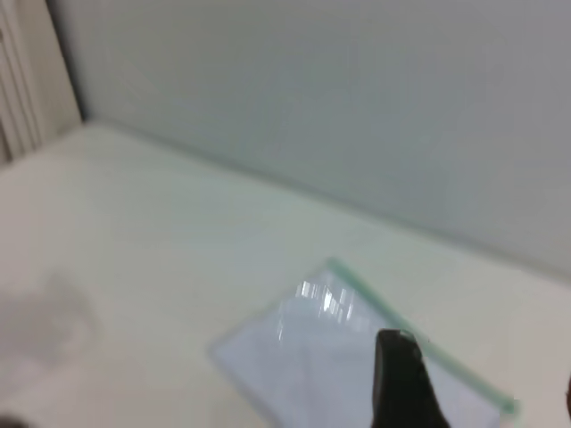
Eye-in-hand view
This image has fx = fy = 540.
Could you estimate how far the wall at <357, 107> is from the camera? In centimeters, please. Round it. Roughly 79 cm.
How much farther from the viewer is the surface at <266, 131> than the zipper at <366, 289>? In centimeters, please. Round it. by 16 cm
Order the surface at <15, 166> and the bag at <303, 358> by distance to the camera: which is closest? The bag at <303, 358> is closer to the camera.
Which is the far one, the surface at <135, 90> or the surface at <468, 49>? the surface at <135, 90>
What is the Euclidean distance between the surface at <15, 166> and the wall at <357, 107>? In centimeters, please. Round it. roughly 64 cm
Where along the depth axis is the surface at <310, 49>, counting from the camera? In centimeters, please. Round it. Approximately 77 cm.
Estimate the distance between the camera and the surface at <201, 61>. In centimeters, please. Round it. That's 90 cm.
